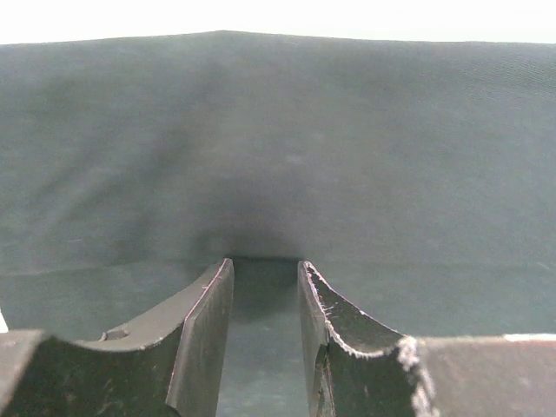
How far left/right must the TCP travel to sit in line with the black cloth @ (278, 156)? right 6 millimeters
what's the forward distance to the black cloth @ (278, 156) from the fingertips along the gripper's pointing direction 33 millimeters
